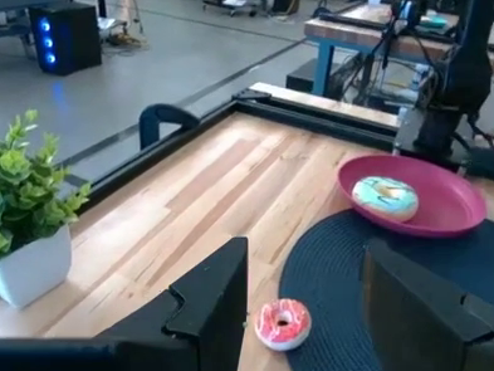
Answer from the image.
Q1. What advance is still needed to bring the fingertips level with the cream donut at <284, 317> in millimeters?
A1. Still 208 millimeters.

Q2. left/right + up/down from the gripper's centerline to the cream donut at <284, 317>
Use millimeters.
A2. You'd go 2 millimeters to the left and 177 millimeters down.

